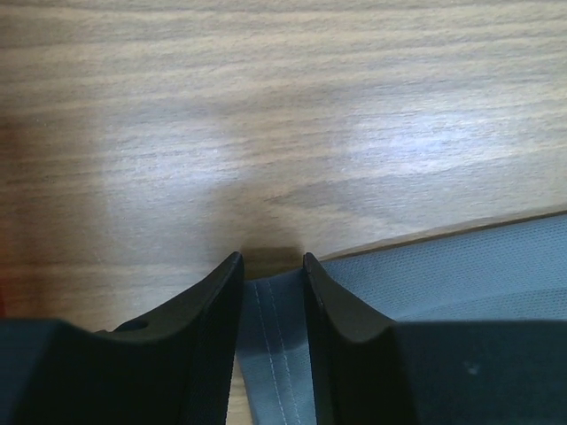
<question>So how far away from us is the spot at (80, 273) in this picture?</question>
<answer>0.151 meters</answer>
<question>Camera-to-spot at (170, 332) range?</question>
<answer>0.067 meters</answer>
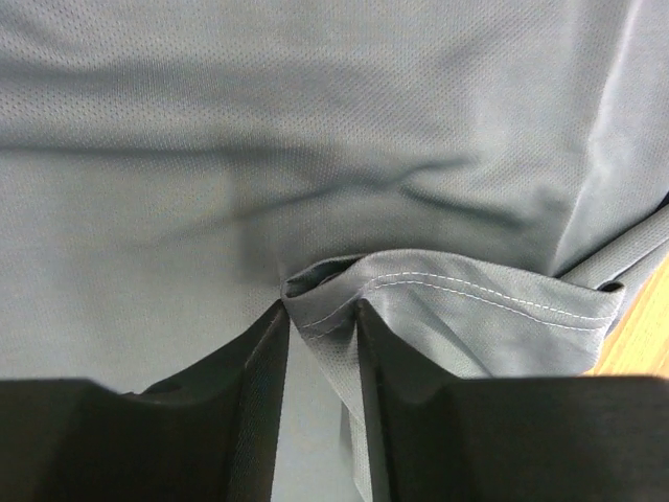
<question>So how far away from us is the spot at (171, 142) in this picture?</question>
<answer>0.129 meters</answer>
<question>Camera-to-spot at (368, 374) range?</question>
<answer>0.081 meters</answer>
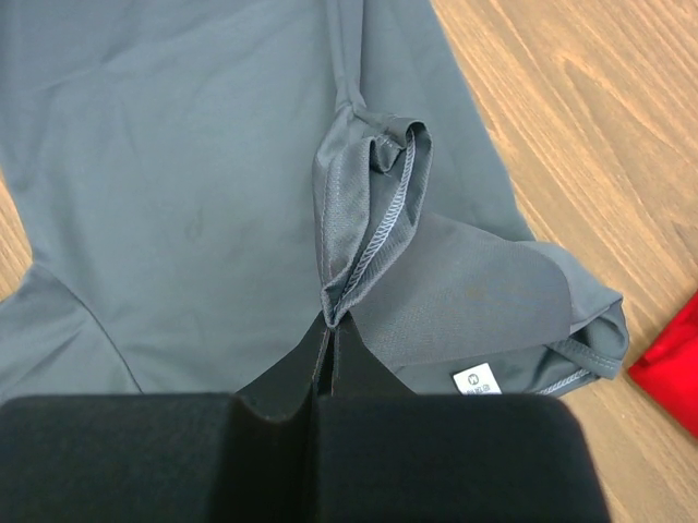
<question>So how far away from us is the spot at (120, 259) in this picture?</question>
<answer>0.273 meters</answer>
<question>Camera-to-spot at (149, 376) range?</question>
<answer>0.265 meters</answer>
